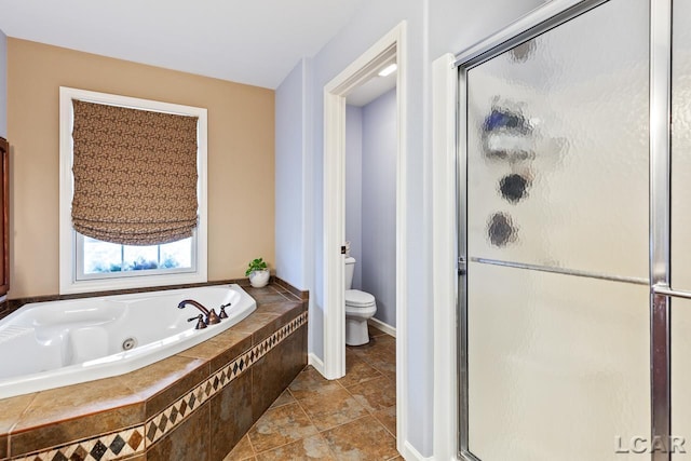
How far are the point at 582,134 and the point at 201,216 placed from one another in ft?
9.23

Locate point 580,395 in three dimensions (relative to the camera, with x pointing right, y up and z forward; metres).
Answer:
(0.73, -0.51, 1.06)

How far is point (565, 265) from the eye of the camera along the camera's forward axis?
110 cm

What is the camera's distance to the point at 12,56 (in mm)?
2373

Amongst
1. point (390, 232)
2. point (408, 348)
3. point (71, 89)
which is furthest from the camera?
point (390, 232)

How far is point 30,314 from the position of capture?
222 centimetres

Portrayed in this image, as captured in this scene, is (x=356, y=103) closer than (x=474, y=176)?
No

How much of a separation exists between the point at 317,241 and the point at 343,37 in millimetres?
1416

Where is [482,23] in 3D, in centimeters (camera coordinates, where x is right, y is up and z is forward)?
(65, 98, 162)

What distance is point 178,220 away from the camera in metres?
2.92

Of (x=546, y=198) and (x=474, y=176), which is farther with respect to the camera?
(x=474, y=176)

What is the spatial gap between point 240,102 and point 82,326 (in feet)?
7.17

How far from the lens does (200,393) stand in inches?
59.9

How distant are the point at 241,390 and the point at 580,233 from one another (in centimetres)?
172

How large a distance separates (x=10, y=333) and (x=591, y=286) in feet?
9.19

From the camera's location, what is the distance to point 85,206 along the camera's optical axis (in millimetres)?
2582

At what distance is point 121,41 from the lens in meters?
2.41

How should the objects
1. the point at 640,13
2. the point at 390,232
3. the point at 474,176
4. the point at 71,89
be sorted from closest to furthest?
1. the point at 640,13
2. the point at 474,176
3. the point at 71,89
4. the point at 390,232

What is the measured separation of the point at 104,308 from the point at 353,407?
188 cm

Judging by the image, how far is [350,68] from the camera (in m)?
2.12

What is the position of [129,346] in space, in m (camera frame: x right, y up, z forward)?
(-1.51, -0.81, 2.38)

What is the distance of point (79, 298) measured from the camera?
254 cm

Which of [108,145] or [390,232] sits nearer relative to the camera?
[108,145]
